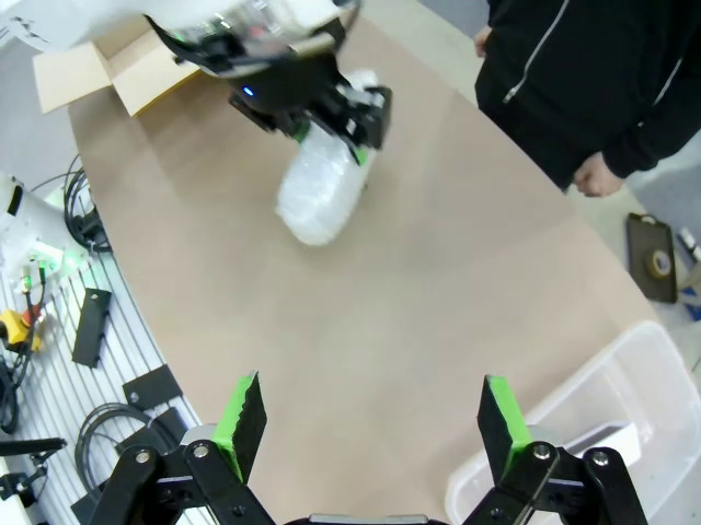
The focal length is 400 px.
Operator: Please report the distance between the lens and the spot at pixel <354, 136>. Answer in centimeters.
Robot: 28.8 cm.
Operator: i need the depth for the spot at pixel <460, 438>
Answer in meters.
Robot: 0.438 m.
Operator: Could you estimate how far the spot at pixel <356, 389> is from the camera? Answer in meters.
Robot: 0.462 m.
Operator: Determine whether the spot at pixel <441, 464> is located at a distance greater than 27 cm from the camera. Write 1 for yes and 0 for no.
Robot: 1
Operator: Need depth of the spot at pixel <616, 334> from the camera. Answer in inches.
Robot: 18.2 in.
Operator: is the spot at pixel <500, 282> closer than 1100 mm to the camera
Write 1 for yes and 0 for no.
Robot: 1
